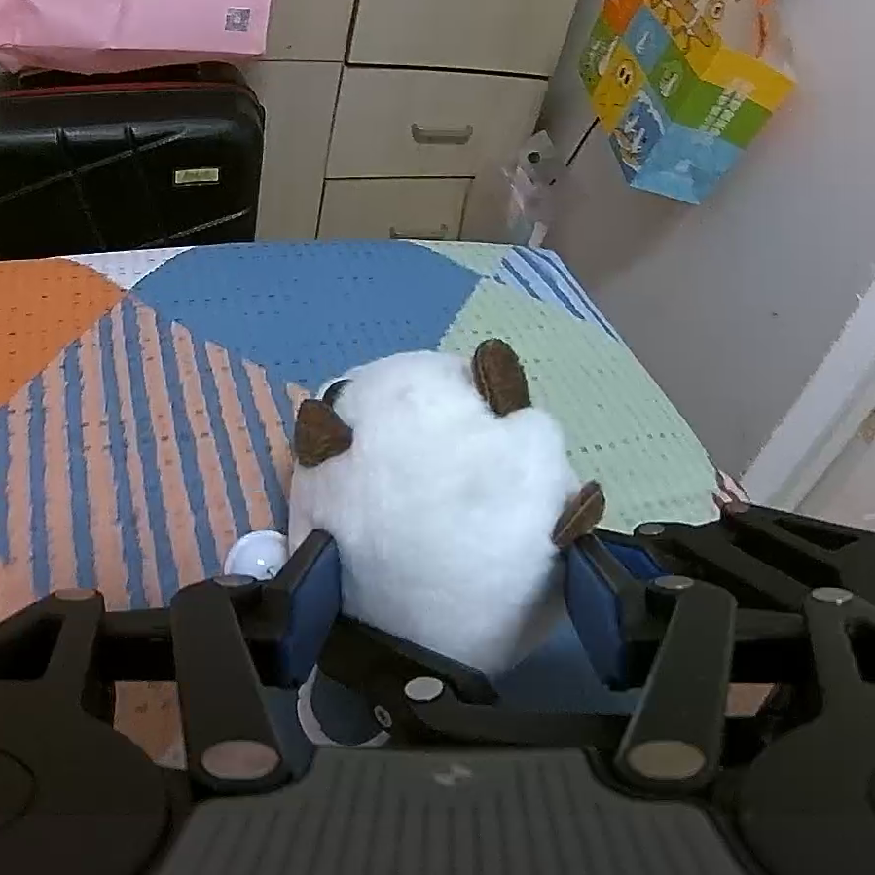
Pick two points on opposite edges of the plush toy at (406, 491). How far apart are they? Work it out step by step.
Real size ≈ 6.2 cm
Opposite edges: (294, 470), (559, 521)
Apparent size = √((559 − 294)² + (521 − 470)²) = 270 px
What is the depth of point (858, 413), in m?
0.73
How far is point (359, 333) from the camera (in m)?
0.29
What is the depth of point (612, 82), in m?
0.78
